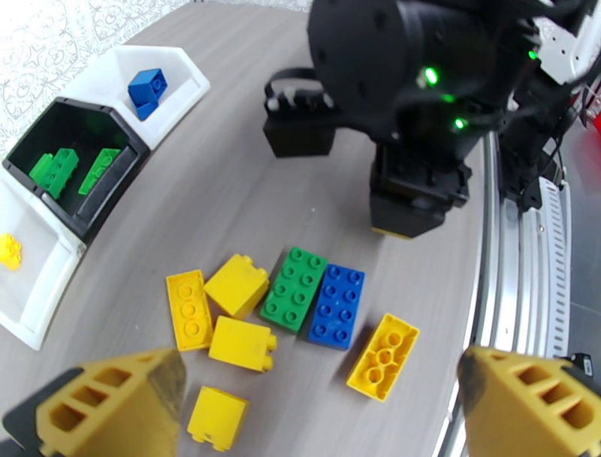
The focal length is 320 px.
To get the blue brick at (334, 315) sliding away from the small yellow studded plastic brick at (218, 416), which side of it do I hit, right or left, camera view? left
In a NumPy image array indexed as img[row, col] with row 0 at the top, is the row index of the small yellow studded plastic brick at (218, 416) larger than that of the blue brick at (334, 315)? yes
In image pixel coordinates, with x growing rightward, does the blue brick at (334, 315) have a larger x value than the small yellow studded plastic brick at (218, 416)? yes
